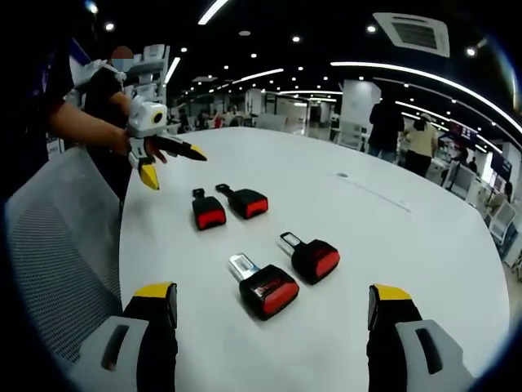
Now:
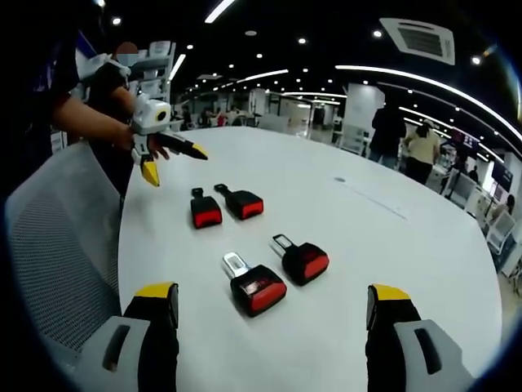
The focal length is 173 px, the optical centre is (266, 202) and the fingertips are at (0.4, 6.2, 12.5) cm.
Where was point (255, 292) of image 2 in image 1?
[267, 294]
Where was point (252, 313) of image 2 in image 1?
[264, 316]
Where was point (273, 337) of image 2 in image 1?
[287, 340]
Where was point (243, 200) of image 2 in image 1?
[246, 199]
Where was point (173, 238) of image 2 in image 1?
[175, 241]
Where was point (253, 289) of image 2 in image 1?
[265, 290]
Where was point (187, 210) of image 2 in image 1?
[189, 211]
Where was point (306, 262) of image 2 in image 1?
[317, 260]
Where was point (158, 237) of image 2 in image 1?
[159, 240]
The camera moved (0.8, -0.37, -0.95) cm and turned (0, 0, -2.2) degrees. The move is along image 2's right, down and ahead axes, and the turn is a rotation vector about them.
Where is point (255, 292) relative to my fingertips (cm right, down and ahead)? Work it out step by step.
Same point in image 1: (267, 294)
Lens distortion: small
With the camera's turn undone = (267, 294) rotated by (0, 0, 2.2) degrees = (263, 294)
Disparity in x = 263 - 255 = 8 px, too small to triangulate
Depth ≈ 15.7 cm
Right of the camera ≈ -1.0 cm
Down from the camera ≈ 9.0 cm
From the fingertips = (right, down, depth) - fingertips = (-1.0, 9.0, 15.7) - (0.4, 6.2, 12.5) = (-1.4, 2.8, 3.2) cm
Between the fingers? no
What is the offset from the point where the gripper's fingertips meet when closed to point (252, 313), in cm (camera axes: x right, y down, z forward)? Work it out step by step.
Same point in image 1: (264, 316)
Lens distortion: too large to triangulate
Depth ≈ 15.3 cm
Right of the camera ≈ -1.4 cm
Down from the camera ≈ 11.4 cm
From the fingertips = (right, down, depth) - fingertips = (-1.4, 11.4, 15.3) - (0.4, 6.2, 12.5) = (-1.8, 5.2, 2.8) cm
Between the fingers? no
